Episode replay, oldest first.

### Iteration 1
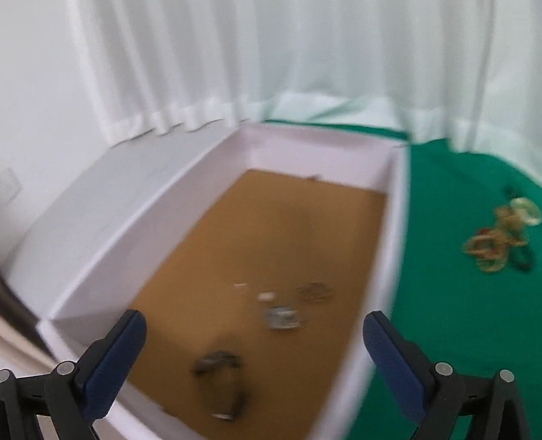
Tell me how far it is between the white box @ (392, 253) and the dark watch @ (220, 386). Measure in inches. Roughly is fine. 9 inches

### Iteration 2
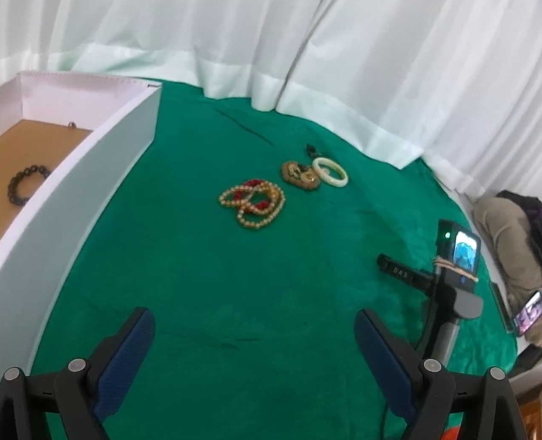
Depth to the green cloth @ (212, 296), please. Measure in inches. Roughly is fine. 10 inches
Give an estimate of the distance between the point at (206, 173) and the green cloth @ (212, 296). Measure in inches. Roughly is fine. 8 inches
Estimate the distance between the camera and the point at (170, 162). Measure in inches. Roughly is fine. 14 inches
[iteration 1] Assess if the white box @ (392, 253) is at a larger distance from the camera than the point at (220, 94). no
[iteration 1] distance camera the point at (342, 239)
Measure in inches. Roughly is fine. 15 inches

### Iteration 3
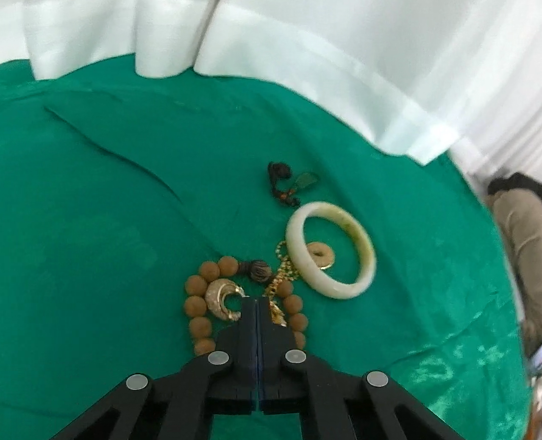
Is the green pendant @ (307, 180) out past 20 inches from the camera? no
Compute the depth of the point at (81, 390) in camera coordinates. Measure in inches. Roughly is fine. 3 inches
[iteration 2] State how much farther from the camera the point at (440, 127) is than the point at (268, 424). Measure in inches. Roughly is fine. 18 inches
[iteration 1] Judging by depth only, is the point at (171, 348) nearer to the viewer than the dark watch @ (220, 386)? no
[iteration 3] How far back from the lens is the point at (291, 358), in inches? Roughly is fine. 3 inches
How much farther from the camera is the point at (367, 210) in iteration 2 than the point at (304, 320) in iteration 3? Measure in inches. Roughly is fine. 13 inches
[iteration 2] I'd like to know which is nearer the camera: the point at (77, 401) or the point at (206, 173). the point at (77, 401)
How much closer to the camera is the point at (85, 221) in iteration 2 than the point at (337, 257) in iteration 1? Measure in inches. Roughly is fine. 5 inches
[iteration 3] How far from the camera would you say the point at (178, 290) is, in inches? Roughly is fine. 5 inches
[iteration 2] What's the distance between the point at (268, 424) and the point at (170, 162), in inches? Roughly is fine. 14 inches
